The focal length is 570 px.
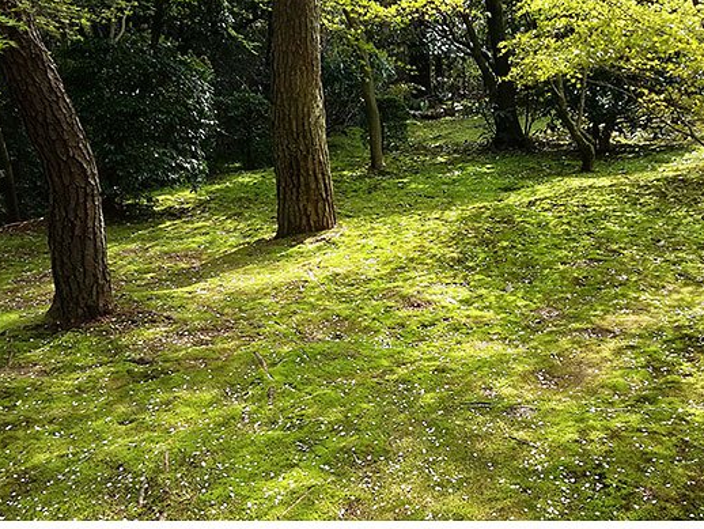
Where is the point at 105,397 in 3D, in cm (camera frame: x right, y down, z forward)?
(-134, 73, 325)

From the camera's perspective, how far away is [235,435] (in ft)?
9.43

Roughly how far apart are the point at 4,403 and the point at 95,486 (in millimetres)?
988

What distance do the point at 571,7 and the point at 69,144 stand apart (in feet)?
17.0

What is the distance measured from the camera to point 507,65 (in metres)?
9.21

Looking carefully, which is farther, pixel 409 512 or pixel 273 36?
pixel 273 36

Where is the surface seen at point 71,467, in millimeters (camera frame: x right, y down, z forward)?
(-1269, 919, 2725)

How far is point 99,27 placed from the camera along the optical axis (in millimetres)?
9347

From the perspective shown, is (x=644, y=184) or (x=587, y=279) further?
(x=644, y=184)

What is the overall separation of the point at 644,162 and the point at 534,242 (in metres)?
3.44

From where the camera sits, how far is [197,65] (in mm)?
7930

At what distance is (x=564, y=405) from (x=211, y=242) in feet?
14.5

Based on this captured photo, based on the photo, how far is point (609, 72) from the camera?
7538mm

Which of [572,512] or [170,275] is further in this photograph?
[170,275]

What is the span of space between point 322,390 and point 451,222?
321 centimetres

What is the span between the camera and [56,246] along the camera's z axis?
12.8 ft

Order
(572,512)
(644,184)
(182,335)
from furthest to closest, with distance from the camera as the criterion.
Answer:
1. (644,184)
2. (182,335)
3. (572,512)

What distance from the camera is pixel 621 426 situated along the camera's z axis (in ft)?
8.86

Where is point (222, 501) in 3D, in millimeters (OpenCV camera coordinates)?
(-543, 996, 2485)

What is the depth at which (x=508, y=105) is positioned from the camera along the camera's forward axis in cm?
924

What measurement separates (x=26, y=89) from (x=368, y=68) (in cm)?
519

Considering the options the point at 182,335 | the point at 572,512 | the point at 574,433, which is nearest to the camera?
the point at 572,512

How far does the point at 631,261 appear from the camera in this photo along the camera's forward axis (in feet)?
14.9
